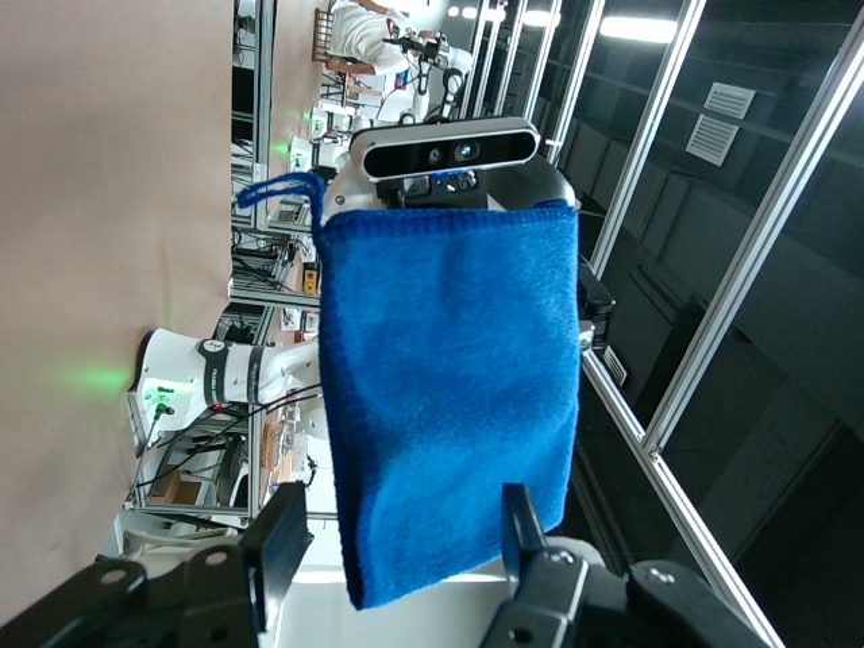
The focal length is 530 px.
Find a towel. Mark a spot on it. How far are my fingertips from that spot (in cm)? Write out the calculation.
Where the fingertips would meet: at (403, 527), depth: about 16.4 cm
Towel: at (452, 392), depth: about 17.1 cm
Forward = object depth - fingertip depth = 17.1 - 16.4 = 0.7 cm
Right of the fingertips: about 1.6 cm
Down from the fingertips: about -4.2 cm
Distance = sqrt(forward^2 + right^2 + down^2) = sqrt(0.7^2 + 1.6^2 + (-4.2)^2) = 4.5 cm
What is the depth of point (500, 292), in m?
0.174
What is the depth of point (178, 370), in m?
0.963
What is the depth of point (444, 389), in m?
0.170
